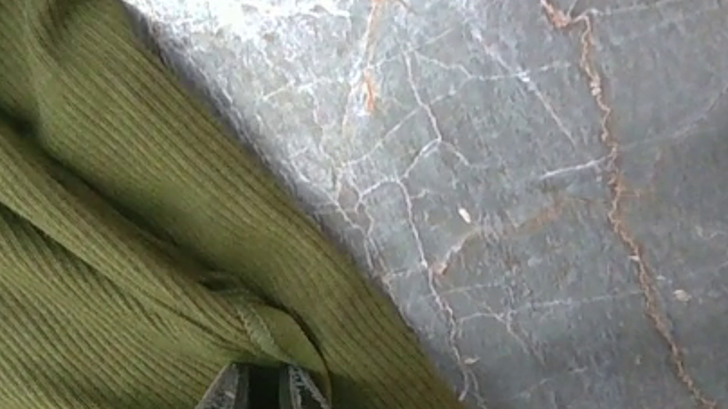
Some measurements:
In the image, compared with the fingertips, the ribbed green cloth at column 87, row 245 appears higher.
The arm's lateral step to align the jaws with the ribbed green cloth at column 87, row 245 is 1.4 inches to the left.
